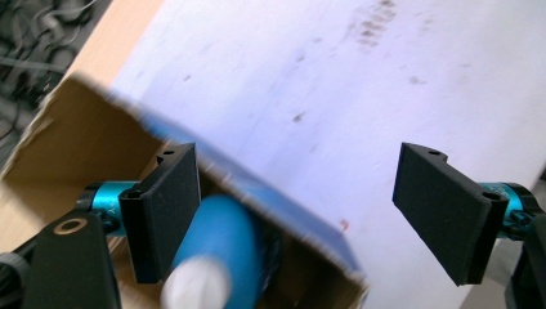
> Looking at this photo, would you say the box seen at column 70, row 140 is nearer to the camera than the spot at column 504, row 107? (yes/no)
Yes
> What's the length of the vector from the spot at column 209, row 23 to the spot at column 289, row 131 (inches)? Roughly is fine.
Around 7 inches
